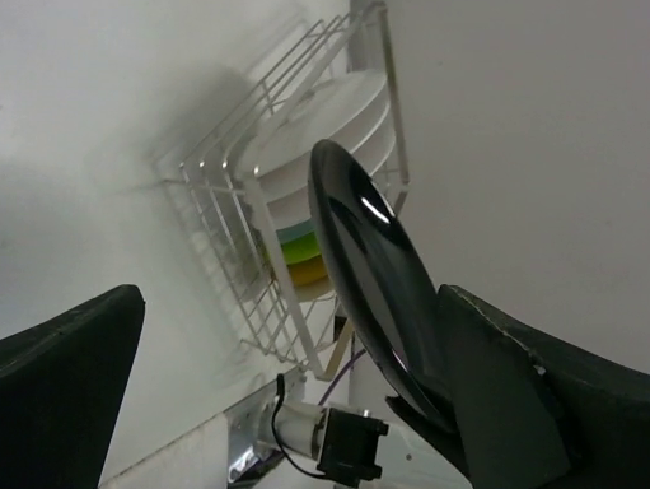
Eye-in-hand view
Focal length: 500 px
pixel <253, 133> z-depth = 57 centimeters
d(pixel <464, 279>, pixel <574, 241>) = 18 centimeters
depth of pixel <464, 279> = 84 centimeters
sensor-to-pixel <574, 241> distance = 77 centimeters
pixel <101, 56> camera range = 37 centimeters
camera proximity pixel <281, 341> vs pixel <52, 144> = pixel <52, 144>
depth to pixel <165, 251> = 45 centimeters
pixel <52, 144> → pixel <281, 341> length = 42 centimeters
